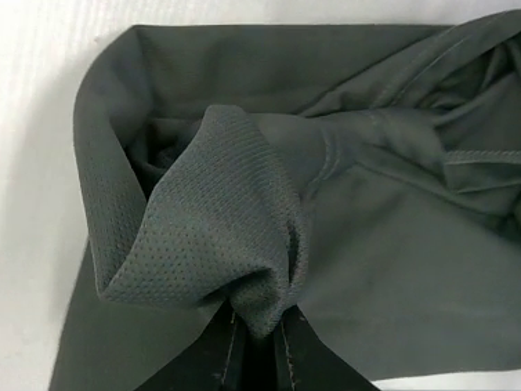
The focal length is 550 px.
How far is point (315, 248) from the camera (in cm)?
24.5
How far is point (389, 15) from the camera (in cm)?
23.5
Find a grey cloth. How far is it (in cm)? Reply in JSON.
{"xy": [357, 173], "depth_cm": 24.3}
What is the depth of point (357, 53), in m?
0.232
